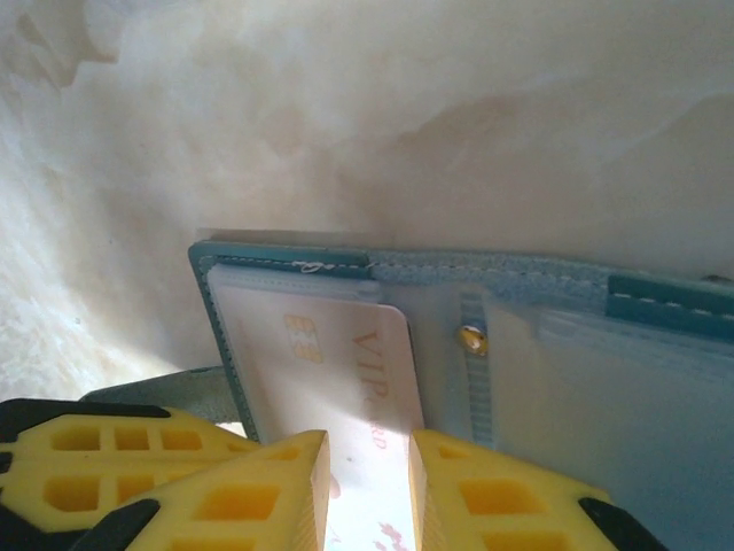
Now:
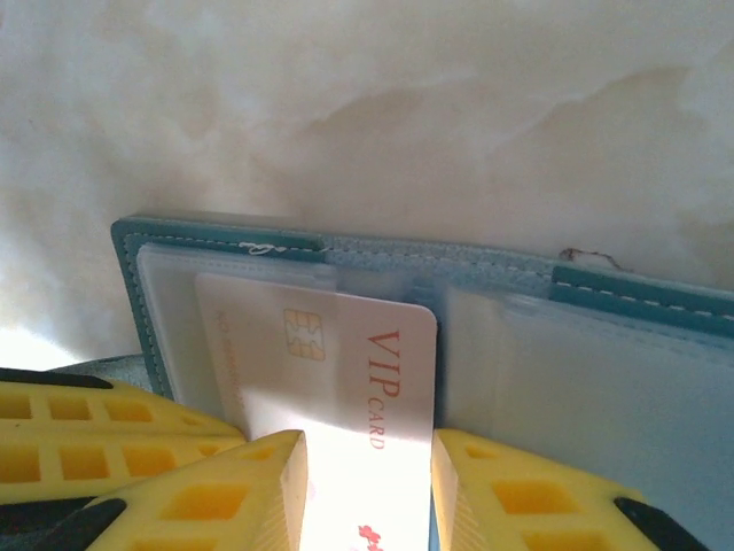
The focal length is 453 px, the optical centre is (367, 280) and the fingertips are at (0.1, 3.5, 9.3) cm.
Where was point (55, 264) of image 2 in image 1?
[165, 276]
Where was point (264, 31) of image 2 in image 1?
[350, 44]
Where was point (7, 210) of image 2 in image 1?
[125, 226]
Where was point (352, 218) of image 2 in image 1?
[443, 234]
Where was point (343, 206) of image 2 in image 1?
[433, 221]
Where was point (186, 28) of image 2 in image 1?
[274, 47]
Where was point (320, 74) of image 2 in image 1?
[409, 84]
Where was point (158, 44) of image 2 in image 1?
[248, 65]
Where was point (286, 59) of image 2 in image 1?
[372, 71]
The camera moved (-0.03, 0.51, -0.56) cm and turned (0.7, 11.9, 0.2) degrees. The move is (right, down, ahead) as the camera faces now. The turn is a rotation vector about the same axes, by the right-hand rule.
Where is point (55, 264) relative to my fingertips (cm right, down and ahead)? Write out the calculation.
In image 1: (165, 276)
Lens distortion: small, but the shift is too small to rely on once the turn is undone
Depth ≈ 13.0 cm
Right of the camera ≈ -9.1 cm
Down from the camera ≈ -0.5 cm
From the fingertips = (right, down, depth) - fingertips = (-9.1, -0.5, 13.0) - (0.1, 3.5, 9.3) = (-9.2, -4.0, 3.7) cm
Is that point where the fingertips would close? no
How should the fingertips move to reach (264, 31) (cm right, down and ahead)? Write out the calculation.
In image 1: (350, 44)
Lens distortion: small
Without the rotation = (350, 44) rotated by (-0.7, -11.9, -0.2) degrees = (253, 44)
Parallax in y = 44 - 31 = 13 px
Pixels from centre = 44 - 280 = -236 px
Depth = (focal length * move down - pixels from centre * move ahead) / parallax = (453 * 0.51 - (-236) * (-0.56)) / 13 = (231.03 - 132.16) / 13 = 98.87 / 13 = 7.6 cm
Right of the camera = (x - centre x) * depth / focal length = (264 - 367) * 7.6 / 453 = -1.7 cm
Down from the camera = (y - centre y) * depth / focal length = (31 - 280) * 7.6 / 453 = -4.2 cm
From the fingertips = (right, down, depth) - fingertips = (-1.7, -4.2, 7.6) - (0.1, 3.5, 9.3) = (-1.8, -7.7, -1.7) cm
Is that point where the fingertips would close? no
